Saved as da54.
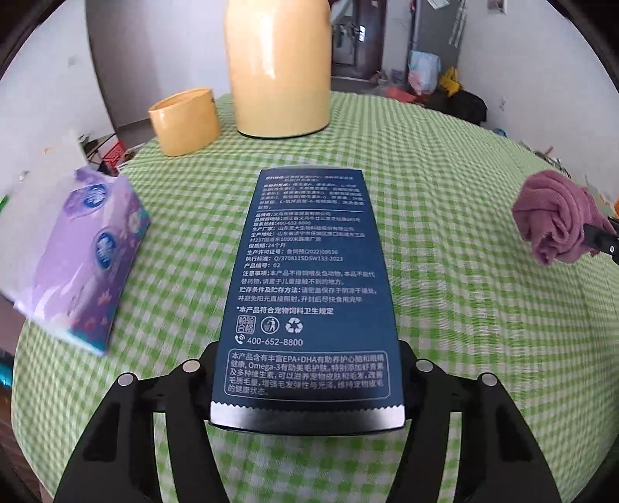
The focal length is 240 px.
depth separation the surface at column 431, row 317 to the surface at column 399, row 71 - 270.1 cm.
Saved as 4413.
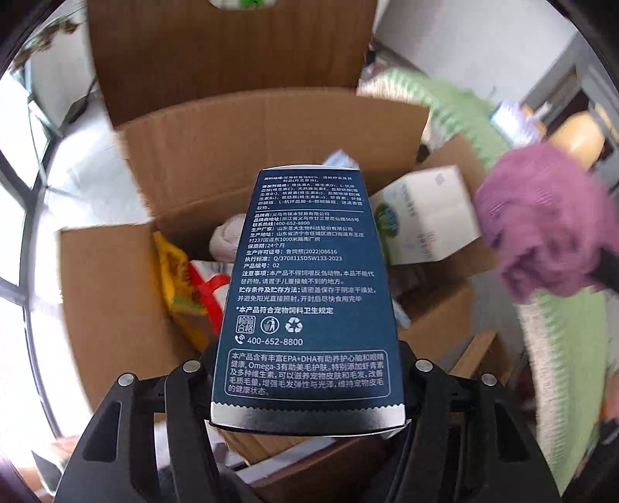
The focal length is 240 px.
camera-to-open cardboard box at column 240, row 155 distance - 16.9 cm.
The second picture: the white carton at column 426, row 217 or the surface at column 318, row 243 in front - The surface at column 318, row 243.
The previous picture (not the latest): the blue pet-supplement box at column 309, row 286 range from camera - 9.0 cm.
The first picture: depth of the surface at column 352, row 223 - 11.1 cm.
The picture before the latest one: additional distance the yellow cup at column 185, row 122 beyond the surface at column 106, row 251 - 11.6 cm.
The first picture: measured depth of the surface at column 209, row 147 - 28.0 cm.
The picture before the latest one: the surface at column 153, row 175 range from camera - 25.0 cm.
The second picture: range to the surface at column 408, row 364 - 7.9 cm.
